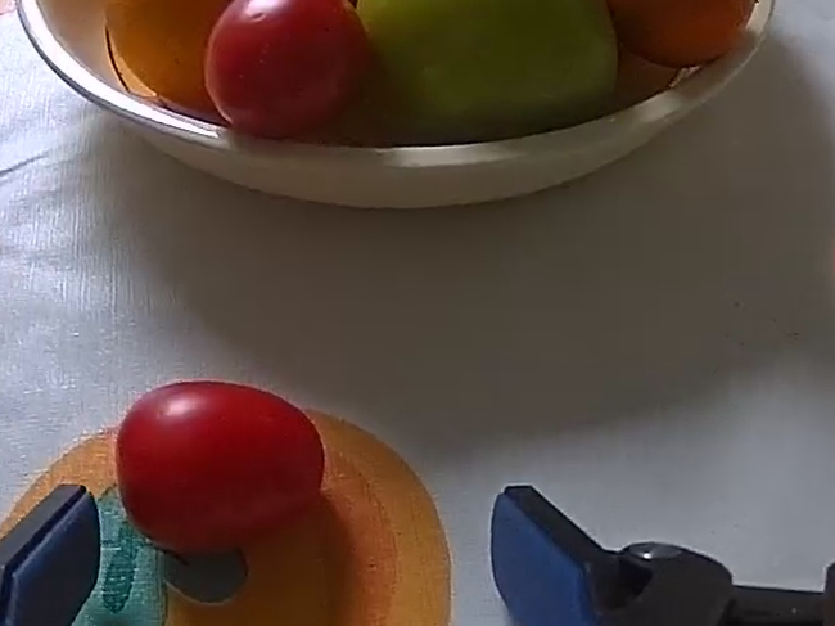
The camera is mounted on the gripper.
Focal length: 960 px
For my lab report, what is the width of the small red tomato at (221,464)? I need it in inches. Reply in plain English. roughly 1.4 inches
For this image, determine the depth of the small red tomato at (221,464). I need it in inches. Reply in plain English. Around 6.0 inches.
